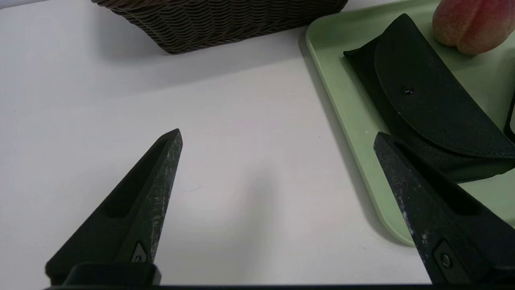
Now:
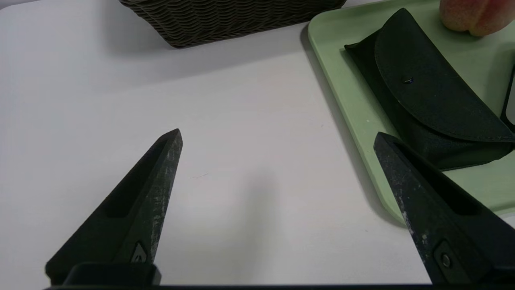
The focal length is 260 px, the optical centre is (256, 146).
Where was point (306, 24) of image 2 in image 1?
[304, 29]
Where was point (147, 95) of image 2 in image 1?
[140, 104]
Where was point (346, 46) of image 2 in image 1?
[345, 52]
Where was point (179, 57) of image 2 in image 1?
[174, 64]
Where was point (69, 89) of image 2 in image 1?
[62, 96]
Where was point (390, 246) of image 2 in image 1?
[388, 264]
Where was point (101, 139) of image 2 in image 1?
[94, 150]
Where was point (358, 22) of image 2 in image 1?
[358, 27]
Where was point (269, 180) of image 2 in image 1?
[264, 194]
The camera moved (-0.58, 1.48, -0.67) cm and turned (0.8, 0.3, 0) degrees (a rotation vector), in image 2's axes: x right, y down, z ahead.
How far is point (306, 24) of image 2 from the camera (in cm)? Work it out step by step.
Match in image 1: (304, 29)
Lens distortion: small
Corrected for the turn = (304, 29) rotated by (-0.8, -0.3, 0) degrees = (302, 33)
Parallax in y = 33 - 24 = 9 px, too small to triangulate
Depth by eye ≈ 33.3 cm
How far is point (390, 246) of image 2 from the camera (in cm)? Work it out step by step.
Match in image 1: (388, 264)
Lens distortion: small
Corrected for the turn = (388, 264) rotated by (-0.8, -0.3, 0) degrees = (387, 268)
Parallax in y = 268 - 246 = 22 px
Pixels from centre = 268 - 146 = 122 px
Depth = (focal length · move down - pixels from centre · move ahead) / parallax = (260 · 1.48 - 122 · (-0.67)) / 22 = (384.8 - (-81.74)) / 22 = 466.54 / 22 = 21.2 cm
